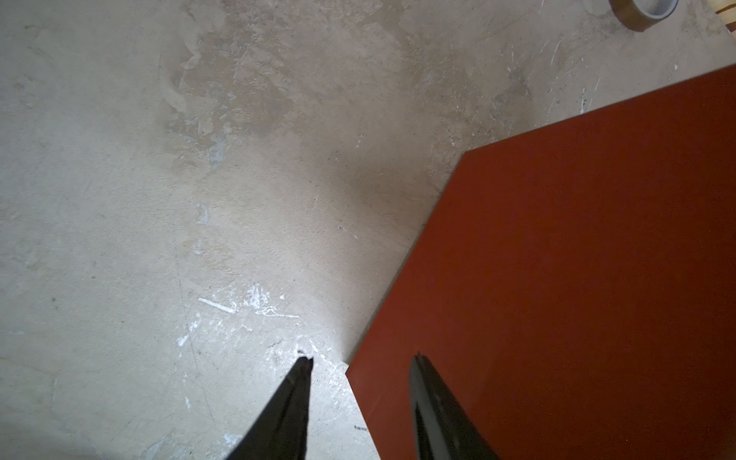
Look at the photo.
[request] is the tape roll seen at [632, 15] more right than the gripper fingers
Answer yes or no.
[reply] Yes.
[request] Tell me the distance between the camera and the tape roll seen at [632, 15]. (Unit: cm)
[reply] 27.4
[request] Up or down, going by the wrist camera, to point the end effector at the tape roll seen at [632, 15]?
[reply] up
